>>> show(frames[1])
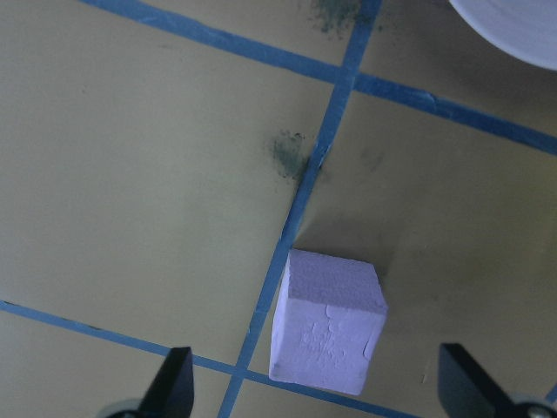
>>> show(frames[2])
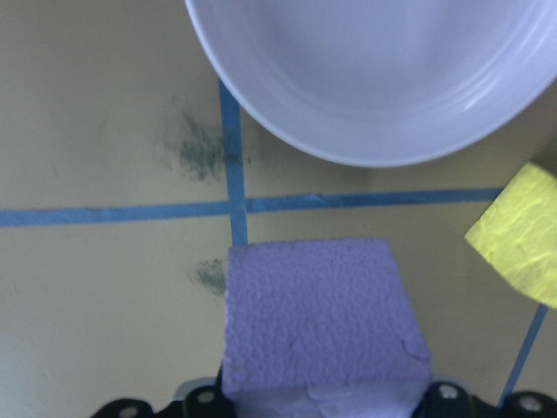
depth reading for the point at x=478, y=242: 26.7 centimetres
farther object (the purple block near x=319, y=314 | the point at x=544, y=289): the point at x=544, y=289
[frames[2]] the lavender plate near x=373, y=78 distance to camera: 21.5 centimetres
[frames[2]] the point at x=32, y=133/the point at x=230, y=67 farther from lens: the point at x=32, y=133
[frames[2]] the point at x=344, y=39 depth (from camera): 20.4 centimetres
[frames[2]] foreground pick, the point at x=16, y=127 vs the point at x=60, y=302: the point at x=16, y=127
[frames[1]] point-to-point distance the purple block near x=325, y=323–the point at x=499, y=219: 13.3 centimetres
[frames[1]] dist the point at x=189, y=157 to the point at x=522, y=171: 20.7 centimetres
